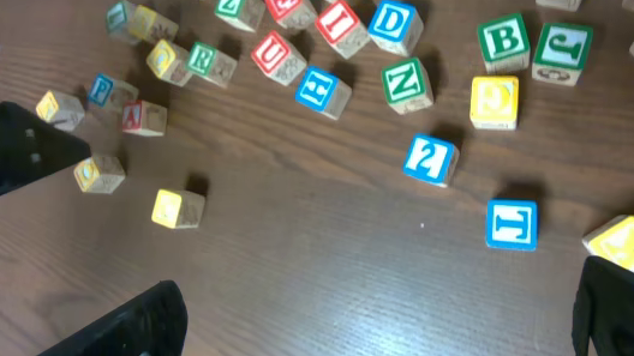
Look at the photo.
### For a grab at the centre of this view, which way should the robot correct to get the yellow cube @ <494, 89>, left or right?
Right

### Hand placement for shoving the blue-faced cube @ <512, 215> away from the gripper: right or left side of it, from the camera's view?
Left

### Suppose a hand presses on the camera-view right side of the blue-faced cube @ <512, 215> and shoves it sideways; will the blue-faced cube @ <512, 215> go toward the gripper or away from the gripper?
Toward the gripper

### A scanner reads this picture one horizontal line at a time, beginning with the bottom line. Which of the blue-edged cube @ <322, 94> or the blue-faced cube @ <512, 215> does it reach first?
The blue-faced cube

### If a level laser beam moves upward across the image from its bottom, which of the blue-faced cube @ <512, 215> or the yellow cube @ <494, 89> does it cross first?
The blue-faced cube

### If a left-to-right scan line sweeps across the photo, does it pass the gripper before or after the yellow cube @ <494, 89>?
Before

